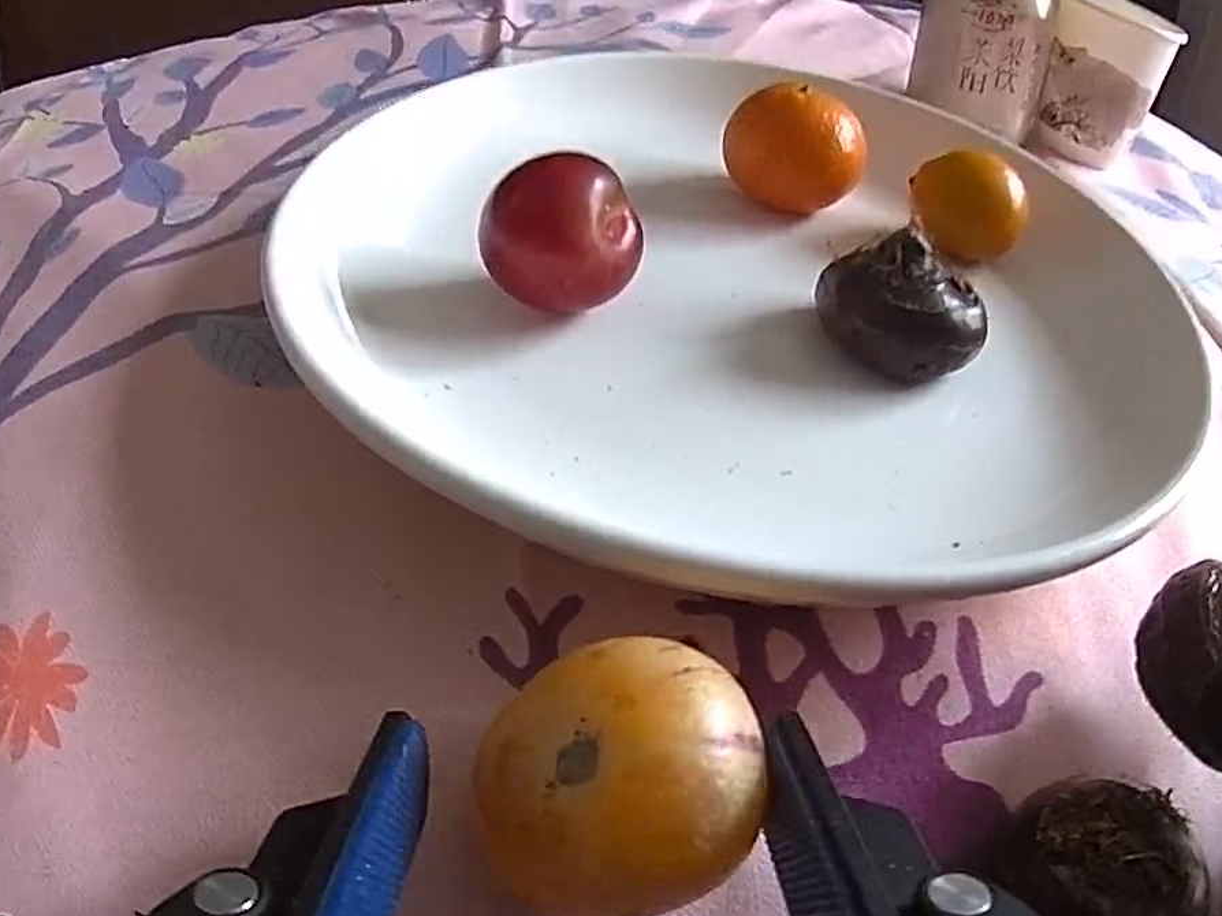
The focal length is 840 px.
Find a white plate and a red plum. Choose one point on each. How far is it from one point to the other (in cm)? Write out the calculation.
White plate: at (738, 505), depth ≈ 17.0 cm
Red plum: at (561, 231), depth ≈ 18.7 cm
Difference across the image ≈ 7.4 cm
Depth difference = 18.7 − 17.0 = 1.7 cm
Straight-line distance = √(difference across the image² + depth difference²) = √(7.4² + 1.7²) = 7.6 cm
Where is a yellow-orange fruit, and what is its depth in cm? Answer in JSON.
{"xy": [618, 781], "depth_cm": 10.3}
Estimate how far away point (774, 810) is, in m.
0.105
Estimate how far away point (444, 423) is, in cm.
18.0
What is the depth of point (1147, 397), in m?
0.181
